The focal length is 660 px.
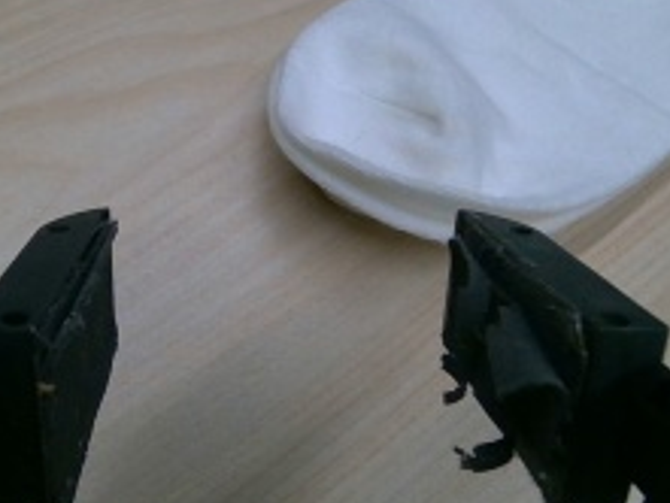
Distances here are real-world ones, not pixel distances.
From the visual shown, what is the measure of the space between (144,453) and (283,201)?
0.064 meters

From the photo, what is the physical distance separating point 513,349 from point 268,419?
5.8 centimetres

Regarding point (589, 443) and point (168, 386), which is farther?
point (168, 386)

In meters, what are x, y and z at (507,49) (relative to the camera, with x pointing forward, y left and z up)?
(0.181, -0.044, 0.053)

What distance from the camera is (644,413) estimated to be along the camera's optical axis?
78 millimetres

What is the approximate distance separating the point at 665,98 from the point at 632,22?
2.7 cm

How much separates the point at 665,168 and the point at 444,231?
78mm

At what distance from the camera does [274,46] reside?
17.7cm

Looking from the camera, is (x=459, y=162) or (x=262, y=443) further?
(x=459, y=162)

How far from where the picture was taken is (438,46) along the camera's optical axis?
0.167 meters

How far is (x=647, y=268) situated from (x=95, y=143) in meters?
0.133

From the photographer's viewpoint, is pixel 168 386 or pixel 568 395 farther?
pixel 168 386

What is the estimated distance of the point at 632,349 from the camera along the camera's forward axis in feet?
0.247

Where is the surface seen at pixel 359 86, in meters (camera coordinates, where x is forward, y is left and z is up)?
(0.156, -0.005, 0.039)

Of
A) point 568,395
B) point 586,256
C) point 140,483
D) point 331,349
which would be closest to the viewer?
point 568,395

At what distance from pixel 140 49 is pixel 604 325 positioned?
13.6 cm

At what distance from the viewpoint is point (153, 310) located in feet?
0.435

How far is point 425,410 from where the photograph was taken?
0.447ft

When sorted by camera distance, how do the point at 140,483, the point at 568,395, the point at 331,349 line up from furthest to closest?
the point at 331,349 > the point at 140,483 > the point at 568,395

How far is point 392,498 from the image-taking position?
0.126 metres

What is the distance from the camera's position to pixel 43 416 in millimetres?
66

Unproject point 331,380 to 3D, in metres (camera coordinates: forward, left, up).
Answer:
(0.134, 0.001, -0.026)

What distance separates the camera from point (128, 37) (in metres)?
0.168
